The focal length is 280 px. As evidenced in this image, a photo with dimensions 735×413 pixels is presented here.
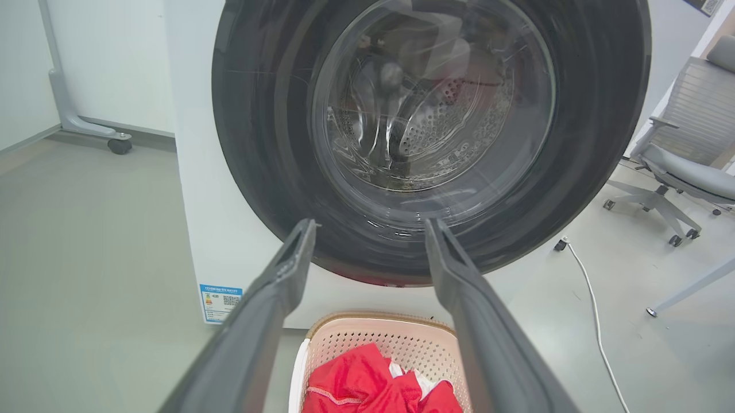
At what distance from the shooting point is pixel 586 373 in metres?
0.713

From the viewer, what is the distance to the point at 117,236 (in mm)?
657

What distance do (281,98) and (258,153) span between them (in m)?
0.071

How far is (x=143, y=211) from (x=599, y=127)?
3.246 feet

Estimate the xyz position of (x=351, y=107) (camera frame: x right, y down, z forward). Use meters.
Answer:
(-0.022, -0.143, 0.357)

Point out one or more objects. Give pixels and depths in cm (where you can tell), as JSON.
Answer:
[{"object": "basket", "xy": [379, 336], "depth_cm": 51.6}, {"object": "office chair", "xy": [688, 149]}]

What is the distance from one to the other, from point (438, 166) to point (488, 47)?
0.536 ft

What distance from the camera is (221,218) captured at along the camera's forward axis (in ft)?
1.339

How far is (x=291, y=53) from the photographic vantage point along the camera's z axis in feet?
0.906

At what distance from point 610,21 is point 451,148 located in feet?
0.694

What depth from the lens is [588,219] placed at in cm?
157.7

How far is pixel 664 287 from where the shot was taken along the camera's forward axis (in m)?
1.186

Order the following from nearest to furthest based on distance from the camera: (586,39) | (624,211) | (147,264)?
(586,39) → (147,264) → (624,211)

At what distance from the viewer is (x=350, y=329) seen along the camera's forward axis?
0.494m

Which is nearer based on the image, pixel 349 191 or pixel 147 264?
pixel 349 191

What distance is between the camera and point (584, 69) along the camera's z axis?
0.983ft

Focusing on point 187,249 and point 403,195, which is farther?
point 187,249

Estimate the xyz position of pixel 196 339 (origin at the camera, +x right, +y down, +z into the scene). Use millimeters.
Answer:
(-326, 229, 521)
